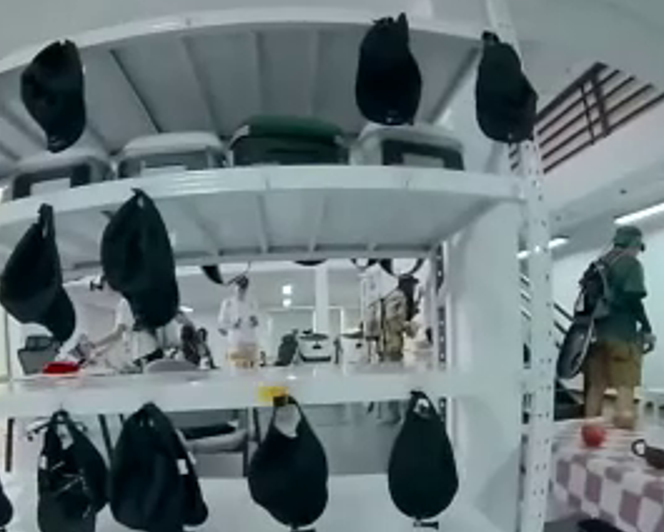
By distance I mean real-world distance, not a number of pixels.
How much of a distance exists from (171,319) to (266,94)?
32.14 inches

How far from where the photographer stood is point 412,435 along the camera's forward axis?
0.652 metres

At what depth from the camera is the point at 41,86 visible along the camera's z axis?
2.318 ft

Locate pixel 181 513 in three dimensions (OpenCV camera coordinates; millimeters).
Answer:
(-283, 438, 559)

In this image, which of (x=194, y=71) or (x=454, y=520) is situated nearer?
(x=454, y=520)

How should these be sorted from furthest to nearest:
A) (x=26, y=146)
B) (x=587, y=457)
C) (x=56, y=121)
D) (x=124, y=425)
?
(x=26, y=146) > (x=587, y=457) > (x=56, y=121) > (x=124, y=425)

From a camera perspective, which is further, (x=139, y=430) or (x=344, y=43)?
(x=344, y=43)

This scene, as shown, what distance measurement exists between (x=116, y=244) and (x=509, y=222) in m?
1.197

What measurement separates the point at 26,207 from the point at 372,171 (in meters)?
0.738

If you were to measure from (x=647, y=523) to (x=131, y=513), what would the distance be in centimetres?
114.2

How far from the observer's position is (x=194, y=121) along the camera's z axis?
4.204 feet

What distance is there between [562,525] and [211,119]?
245.4 cm

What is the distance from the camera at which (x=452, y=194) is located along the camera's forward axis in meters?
0.840

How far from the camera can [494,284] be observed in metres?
1.266

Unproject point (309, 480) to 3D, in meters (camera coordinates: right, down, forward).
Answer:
(-0.040, 0.379, 0.599)

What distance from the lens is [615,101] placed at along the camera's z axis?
349.3 centimetres

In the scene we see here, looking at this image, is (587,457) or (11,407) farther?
(587,457)

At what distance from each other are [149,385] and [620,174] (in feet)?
14.363

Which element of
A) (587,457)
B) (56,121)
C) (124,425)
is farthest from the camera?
(587,457)

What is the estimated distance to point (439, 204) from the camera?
2.980ft

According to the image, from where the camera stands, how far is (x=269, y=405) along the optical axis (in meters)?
0.676

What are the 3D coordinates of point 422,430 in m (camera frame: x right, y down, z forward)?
(0.172, 0.296, 0.644)

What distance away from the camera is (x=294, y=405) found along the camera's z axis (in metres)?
0.667
